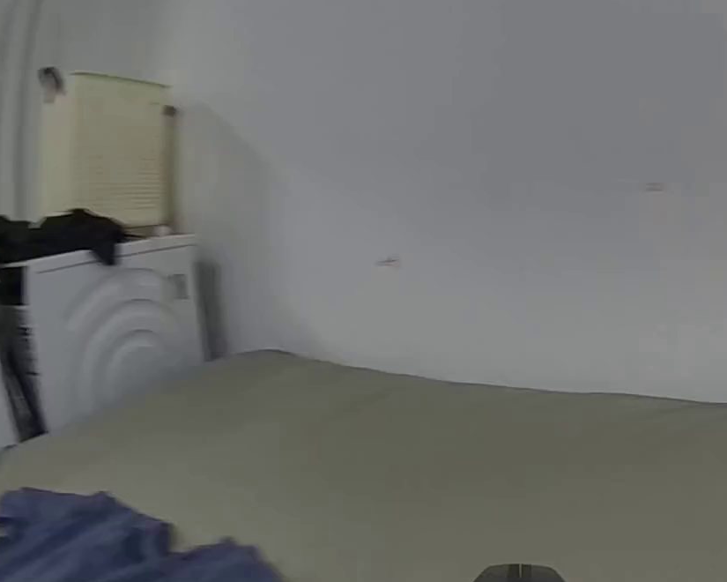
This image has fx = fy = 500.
- Camera-to-spot at pixel (616, 172) range? Answer in a sentence.
- The depth is 0.98 m.
- Is the spot at pixel (315, 140) further back in the scene than the spot at pixel (539, 345)?
- Yes.
- What's the z-distance of the spot at pixel (396, 242) from the camera? Tell me briefly.
- 1.27 m or so.
- If I'm looking through this camera, how far away is the spot at pixel (259, 339)? Tell me briefly.
- About 1.55 m from the camera.
- So how far away from us is the spot at pixel (504, 478) in this picture? Tell me briefly.
- Somewhere near 0.66 m.
- Can you estimate how far the spot at pixel (315, 140) is from the spot at pixel (504, 478)? Tell me briefly.
- About 1.03 m.
